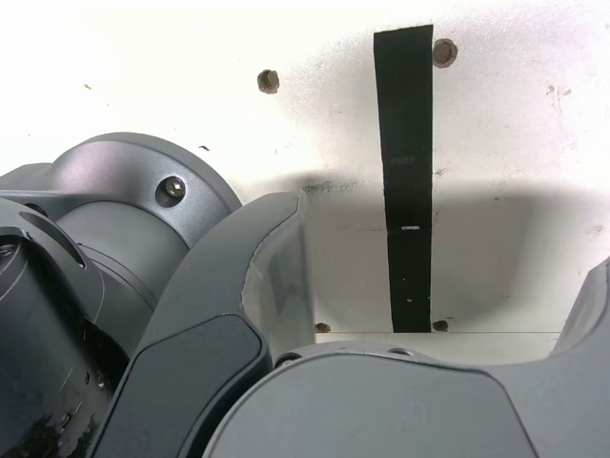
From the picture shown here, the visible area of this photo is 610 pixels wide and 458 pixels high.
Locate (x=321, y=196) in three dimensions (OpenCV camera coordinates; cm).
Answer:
(0.9, -1.5, 16.6)

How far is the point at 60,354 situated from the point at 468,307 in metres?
0.175

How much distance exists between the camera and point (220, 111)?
0.151 metres

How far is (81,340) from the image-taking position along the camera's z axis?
10.7 cm

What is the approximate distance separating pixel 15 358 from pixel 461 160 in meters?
0.155

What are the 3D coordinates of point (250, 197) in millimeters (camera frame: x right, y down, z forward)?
(-24, -15, 170)

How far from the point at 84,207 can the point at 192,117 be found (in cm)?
5.7

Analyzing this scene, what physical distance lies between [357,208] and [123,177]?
101 millimetres

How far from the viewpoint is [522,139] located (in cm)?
14.1

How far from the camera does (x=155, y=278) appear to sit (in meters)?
0.144

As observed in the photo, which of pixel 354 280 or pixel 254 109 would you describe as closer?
pixel 254 109

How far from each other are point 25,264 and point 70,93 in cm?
9.9

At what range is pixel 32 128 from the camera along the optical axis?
16.8 centimetres

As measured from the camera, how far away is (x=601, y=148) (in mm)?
139

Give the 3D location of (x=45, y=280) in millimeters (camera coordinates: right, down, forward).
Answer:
(-67, 13, 96)

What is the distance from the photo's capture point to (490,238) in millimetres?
166

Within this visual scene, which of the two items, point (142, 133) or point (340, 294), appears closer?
point (142, 133)

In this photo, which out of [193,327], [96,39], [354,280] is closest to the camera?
[193,327]

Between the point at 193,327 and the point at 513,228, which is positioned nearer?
the point at 193,327

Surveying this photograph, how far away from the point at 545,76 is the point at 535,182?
0.135 ft

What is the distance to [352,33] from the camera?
0.130 meters

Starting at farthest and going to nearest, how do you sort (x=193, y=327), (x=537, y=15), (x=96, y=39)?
(x=96, y=39), (x=537, y=15), (x=193, y=327)

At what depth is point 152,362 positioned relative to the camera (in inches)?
2.69
